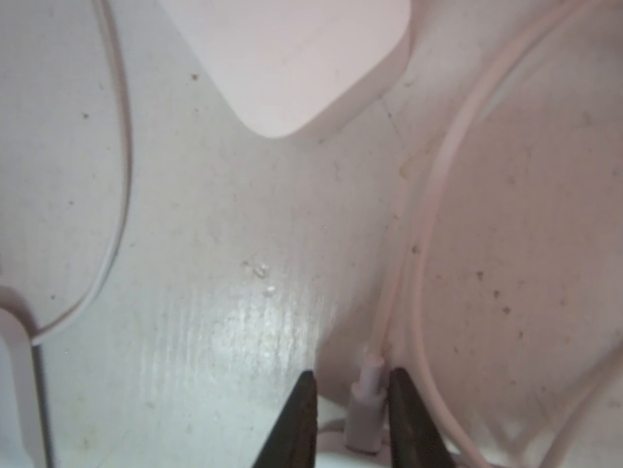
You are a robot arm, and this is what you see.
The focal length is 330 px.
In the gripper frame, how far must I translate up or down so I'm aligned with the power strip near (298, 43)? 0.084 m up
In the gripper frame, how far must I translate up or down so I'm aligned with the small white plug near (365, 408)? 0.006 m down
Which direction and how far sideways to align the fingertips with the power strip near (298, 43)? 0.012 m left
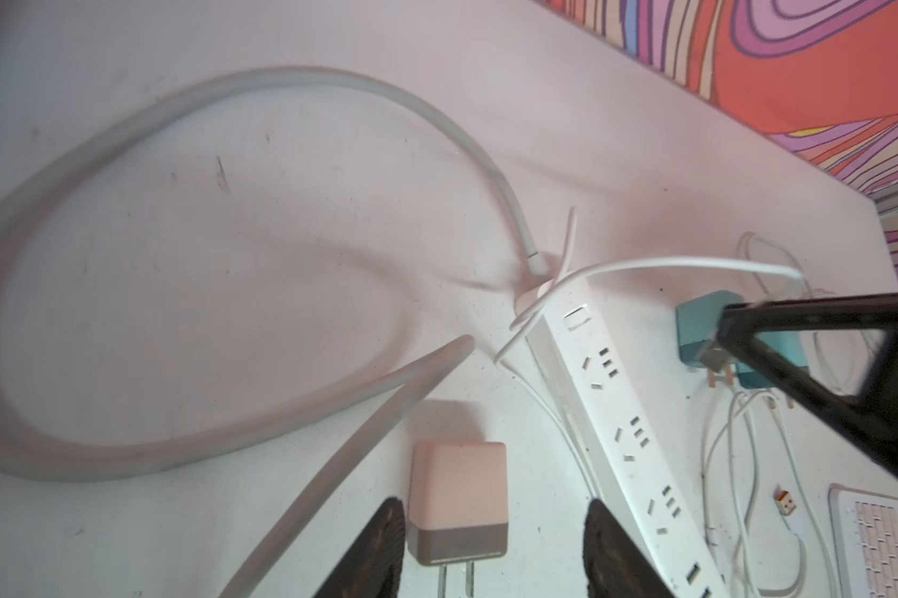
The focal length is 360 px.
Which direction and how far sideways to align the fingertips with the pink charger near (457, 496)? 0.014 m left
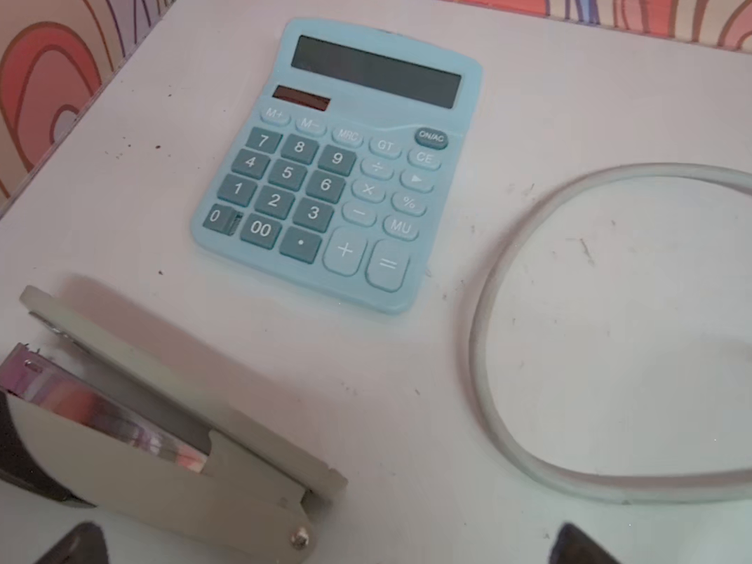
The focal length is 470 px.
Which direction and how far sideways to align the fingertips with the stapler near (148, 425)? 0.063 m left
